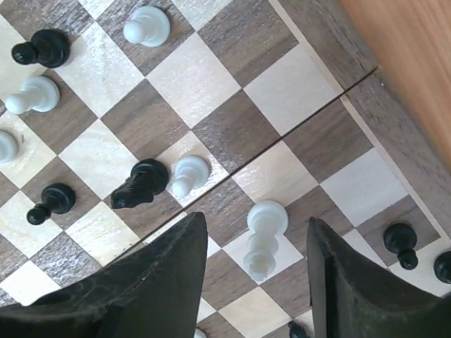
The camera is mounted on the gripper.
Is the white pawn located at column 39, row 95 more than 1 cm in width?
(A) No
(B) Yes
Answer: B
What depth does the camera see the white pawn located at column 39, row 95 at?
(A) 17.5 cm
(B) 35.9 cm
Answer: A
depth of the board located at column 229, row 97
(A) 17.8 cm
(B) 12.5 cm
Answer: A
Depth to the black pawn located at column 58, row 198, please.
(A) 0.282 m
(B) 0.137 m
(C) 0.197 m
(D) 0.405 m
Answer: C
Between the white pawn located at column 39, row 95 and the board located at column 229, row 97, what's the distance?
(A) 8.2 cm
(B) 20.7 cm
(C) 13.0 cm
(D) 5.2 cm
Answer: A
